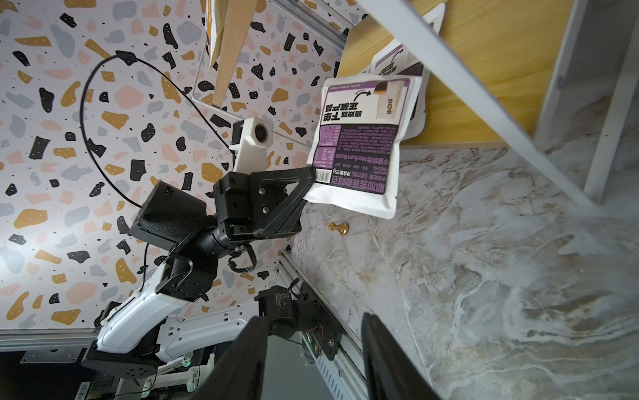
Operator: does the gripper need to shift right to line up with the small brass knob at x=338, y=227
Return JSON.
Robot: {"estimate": true}
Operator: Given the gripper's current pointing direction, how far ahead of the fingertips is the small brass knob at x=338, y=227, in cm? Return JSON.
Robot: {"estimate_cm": 37.5}
